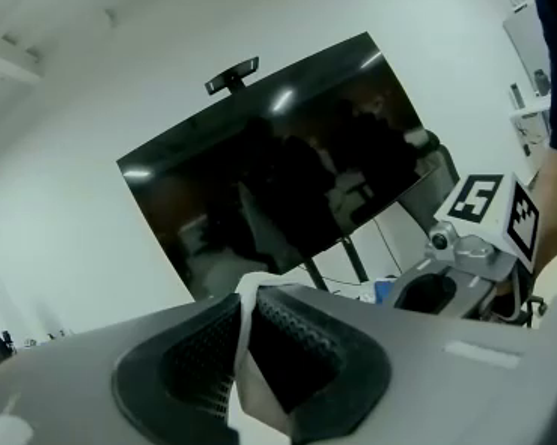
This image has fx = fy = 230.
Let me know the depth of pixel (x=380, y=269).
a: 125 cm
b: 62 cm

a: 125 cm

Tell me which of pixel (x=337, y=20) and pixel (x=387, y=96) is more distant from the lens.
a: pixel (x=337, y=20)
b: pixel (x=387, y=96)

a: pixel (x=337, y=20)

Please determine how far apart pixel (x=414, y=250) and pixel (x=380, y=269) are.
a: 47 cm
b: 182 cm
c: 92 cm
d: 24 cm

d: 24 cm

